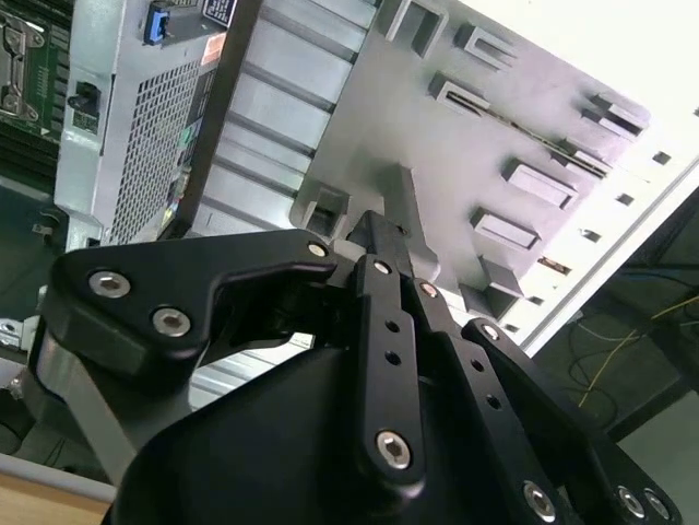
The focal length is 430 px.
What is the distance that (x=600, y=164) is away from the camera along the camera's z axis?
0.316 m

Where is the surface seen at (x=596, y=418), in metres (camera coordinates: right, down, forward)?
(1.023, 0.653, 1.759)

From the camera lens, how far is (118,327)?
6.8 cm

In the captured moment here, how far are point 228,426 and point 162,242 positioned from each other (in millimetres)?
44

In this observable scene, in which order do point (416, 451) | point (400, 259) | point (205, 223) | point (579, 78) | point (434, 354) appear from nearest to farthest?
1. point (416, 451)
2. point (434, 354)
3. point (400, 259)
4. point (579, 78)
5. point (205, 223)

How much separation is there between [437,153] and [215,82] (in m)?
0.173

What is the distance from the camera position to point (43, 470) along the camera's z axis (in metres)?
0.939

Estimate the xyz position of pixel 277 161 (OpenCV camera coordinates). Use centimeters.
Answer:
(-5.7, -8.0, 35.6)

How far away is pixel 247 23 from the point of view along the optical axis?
0.287 metres

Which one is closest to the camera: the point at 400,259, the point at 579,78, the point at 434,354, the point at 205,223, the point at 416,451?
the point at 416,451

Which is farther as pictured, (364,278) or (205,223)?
(205,223)

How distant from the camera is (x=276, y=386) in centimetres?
7.6

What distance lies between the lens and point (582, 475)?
8.8 centimetres

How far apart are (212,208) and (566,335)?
1.467 meters

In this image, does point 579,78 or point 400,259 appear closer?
point 400,259

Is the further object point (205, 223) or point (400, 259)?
point (205, 223)

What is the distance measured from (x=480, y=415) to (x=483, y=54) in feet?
0.871

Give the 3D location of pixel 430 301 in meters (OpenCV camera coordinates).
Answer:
(0.024, 0.012, 0.124)

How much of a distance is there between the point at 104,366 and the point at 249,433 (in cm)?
2.7

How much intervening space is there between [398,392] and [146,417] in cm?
4.2

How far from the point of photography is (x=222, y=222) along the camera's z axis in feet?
1.273

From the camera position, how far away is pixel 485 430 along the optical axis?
0.076m

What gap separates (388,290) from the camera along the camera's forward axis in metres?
0.114
